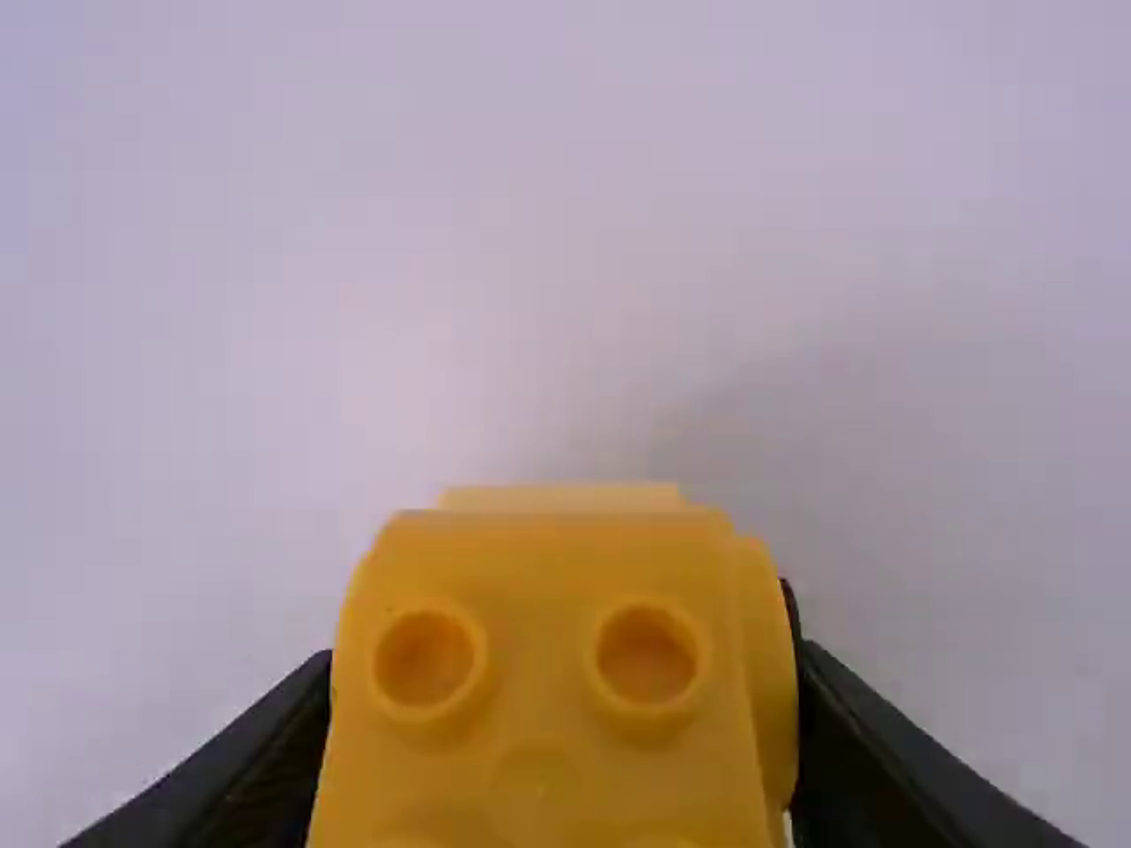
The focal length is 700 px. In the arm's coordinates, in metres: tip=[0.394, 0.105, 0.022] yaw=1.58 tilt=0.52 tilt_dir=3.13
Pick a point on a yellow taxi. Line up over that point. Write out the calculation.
Yellow taxi: at (531, 787)
Spot straight below the gripper: (572, 686)
Offset right in the image: about -0.004 m
Offset up in the image: about 0.001 m
Image right, in the arm's axes = (cos(yaw), sin(yaw)) = (cos(1.58), sin(1.58)) = (-0.009, 1.000)
Image up, in the arm's axes = (-sin(yaw), cos(yaw)) = (-1.000, -0.009)
Move = offset right * image right + offset up * image up = -0.004 * (-0.009, 1.000) + 0.001 * (-1.000, -0.009) = (-0.001, -0.004) m
Goal = tip + move = (0.394, 0.105) + (-0.001, -0.004) = (0.393, 0.101) m
Distance to move = sqrt((-0.001)^2 + (-0.004)^2) = 0.004 m
Lined up before the move (within 0.02 m)? 0.004 < 0.02, so yes
